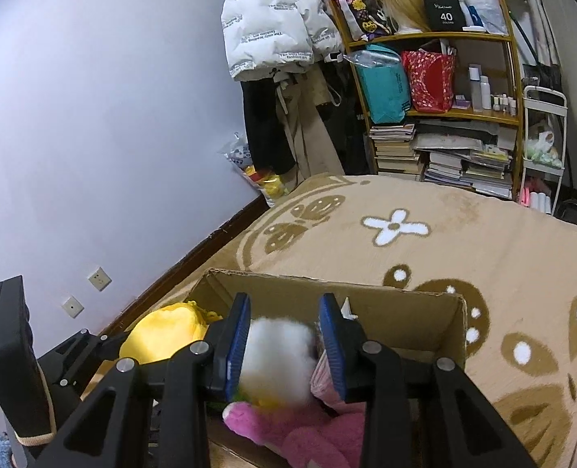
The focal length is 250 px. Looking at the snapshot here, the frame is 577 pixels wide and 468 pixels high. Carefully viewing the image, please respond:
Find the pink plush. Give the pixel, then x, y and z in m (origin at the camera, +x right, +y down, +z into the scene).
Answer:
(305,442), at (0.010, 0.109, 0.097)

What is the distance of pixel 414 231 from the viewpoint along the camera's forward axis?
1.150ft

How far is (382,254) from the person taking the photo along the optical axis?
0.34m

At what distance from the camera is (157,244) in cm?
107.4

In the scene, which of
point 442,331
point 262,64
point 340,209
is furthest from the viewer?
point 262,64

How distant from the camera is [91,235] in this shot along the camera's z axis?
2.736 ft

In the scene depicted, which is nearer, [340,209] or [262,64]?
[340,209]

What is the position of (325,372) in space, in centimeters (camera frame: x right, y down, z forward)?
(2.2, 8.0, 12.8)

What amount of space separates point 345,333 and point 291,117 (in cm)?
106.7

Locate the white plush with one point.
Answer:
[277, 356]

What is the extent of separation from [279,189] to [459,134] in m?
0.88

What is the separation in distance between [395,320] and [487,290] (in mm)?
167

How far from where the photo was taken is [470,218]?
1.087 ft

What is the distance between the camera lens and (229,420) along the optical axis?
13.2 centimetres

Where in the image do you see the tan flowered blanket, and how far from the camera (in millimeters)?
(447,251), 300 millimeters

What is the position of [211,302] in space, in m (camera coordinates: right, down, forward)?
(-0.085, 0.076, 0.262)

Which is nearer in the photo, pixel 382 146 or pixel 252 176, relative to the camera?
pixel 382 146

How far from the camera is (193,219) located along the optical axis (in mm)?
1181

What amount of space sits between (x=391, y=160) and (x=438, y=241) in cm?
80.2

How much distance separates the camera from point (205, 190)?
46.61 inches
